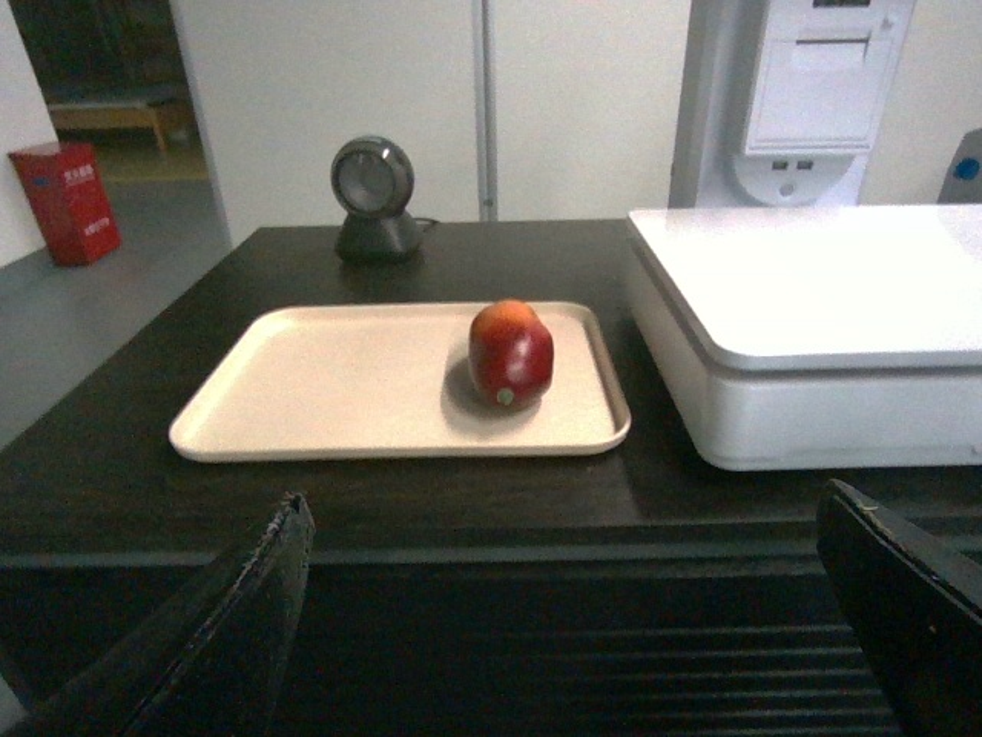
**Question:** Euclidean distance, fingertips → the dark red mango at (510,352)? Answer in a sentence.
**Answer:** Distance from the claw tips to the dark red mango at (510,352) is estimated at 0.309 m.

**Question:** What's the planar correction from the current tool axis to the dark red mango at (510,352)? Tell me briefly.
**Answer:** You'd move 0.006 m to the left and 0.120 m down.

